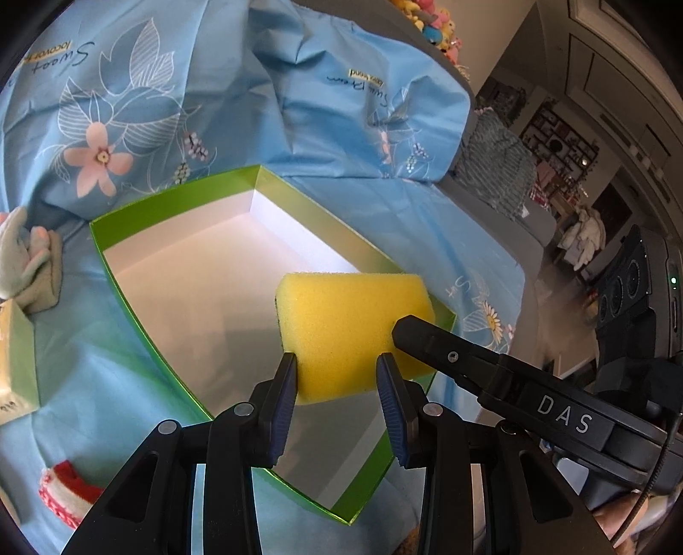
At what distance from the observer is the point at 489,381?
79 mm

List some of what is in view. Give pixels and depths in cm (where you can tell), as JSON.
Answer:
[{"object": "creased light-blue sheet", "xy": [342, 128], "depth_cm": 42.3}, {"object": "grey-green knitted throw", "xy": [495, 167], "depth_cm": 96.4}, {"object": "dark cluttered shelf", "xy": [555, 145]}]

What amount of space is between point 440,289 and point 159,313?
352 millimetres

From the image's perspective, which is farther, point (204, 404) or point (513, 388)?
point (204, 404)

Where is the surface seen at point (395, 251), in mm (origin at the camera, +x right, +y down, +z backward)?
(86, -61, -387)

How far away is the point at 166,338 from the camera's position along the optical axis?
184mm

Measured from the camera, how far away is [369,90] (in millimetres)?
372

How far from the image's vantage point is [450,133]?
1.700 ft

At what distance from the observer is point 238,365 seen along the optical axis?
199 mm

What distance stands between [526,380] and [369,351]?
0.077 metres

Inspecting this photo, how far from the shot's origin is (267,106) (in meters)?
0.323

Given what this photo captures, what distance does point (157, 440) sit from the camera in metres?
0.056

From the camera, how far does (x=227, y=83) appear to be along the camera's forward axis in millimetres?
228

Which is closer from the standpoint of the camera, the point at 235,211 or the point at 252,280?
the point at 252,280

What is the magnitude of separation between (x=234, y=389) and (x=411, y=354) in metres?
0.139

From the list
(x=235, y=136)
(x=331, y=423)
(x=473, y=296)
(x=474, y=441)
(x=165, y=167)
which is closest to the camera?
(x=474, y=441)

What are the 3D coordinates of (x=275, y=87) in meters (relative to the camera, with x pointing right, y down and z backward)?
(-0.103, -0.328, -0.321)

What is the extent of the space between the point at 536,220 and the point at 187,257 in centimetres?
142.0
